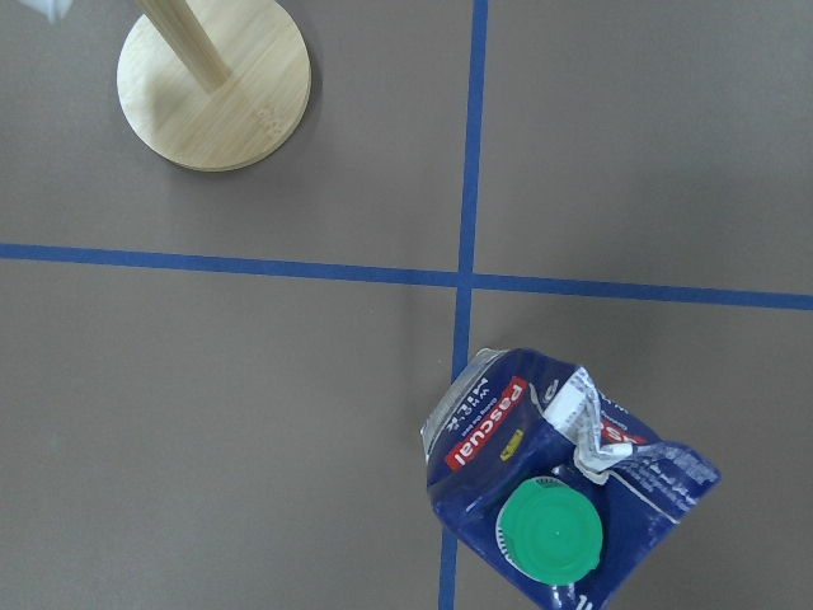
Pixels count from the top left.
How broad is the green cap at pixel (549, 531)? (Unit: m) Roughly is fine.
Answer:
0.03 m
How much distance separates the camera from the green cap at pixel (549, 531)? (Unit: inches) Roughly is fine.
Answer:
7 in
